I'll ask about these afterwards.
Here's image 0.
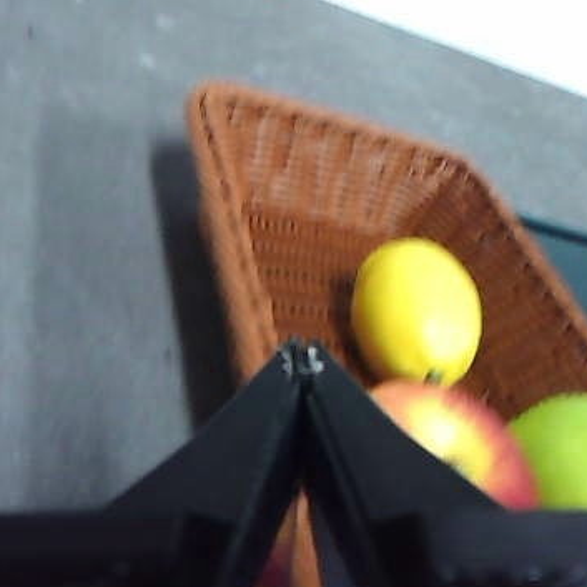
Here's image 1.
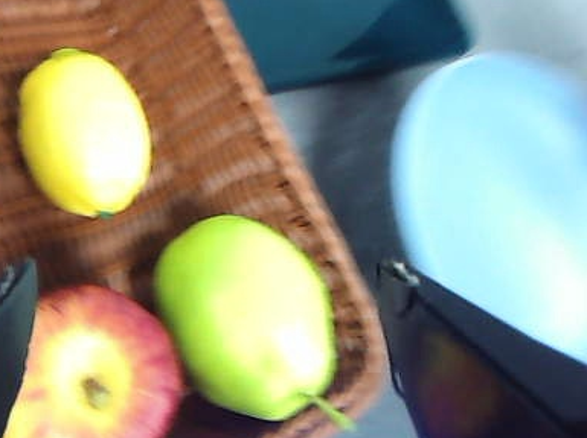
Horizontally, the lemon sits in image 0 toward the right.
